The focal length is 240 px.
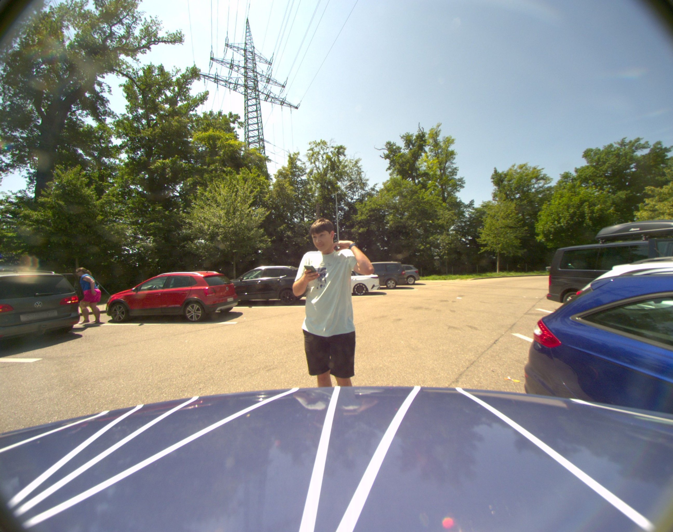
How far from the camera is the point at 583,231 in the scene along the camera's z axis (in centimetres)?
2390

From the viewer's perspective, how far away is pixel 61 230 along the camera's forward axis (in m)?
11.1

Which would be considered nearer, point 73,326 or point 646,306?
point 646,306

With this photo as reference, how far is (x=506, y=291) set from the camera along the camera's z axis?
13.2m

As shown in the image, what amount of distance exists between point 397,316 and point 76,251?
50.4 feet

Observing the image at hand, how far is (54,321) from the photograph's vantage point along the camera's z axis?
543 cm

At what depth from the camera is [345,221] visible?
1141 inches

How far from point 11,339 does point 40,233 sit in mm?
10097

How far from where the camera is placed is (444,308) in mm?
8643

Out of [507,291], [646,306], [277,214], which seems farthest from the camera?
[277,214]

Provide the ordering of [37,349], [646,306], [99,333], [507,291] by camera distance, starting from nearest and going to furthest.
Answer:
[646,306] < [37,349] < [99,333] < [507,291]

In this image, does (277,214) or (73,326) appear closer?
(73,326)

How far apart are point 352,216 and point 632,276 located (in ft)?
82.4

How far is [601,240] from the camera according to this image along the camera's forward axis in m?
6.21

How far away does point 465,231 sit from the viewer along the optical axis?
34436 mm

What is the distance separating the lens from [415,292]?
1358 centimetres

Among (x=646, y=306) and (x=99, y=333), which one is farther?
(x=99, y=333)

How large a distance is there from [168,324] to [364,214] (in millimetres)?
22948

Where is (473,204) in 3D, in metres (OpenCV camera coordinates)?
(21.99, -10.29, 38.18)

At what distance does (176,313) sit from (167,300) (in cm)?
48

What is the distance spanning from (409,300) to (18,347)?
11853mm

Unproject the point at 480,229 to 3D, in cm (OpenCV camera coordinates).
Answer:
(2066, -560, 3417)

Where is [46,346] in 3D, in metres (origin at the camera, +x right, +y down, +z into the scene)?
(-6.79, 1.81, 5.50)
